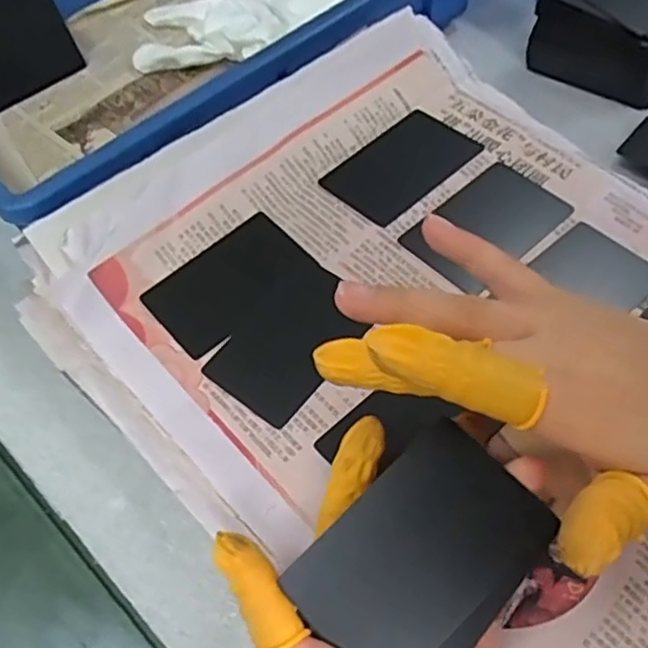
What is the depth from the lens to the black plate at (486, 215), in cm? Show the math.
Edges: (434, 270), (537, 183)
Actual size across the view ≈ 7.3 cm
Size in pixels = sqrt((537 - 434)^2 + (270 - 183)^2) = 135 px
Focal length ≈ 630 px
Depth = focal length * actual size / size in pixels = 630 * 7.3 / 135 = 34.1 cm
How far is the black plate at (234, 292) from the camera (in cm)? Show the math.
Edges: (166, 330), (286, 234)
Actual size across the view ≈ 8.3 cm
Size in pixels = sqrt((286 - 166)^2 + (330 - 234)^2) = 154 px
Depth = focal length * actual size / size in pixels = 630 * 8.3 / 154 = 34.0 cm
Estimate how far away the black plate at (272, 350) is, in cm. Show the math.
Edges: (336, 279), (238, 402)
Actual size across the view ≈ 8.0 cm
Size in pixels = sqrt((336 - 238)^2 + (402 - 279)^2) = 157 px
Depth = focal length * actual size / size in pixels = 630 * 8.0 / 157 = 32.1 cm
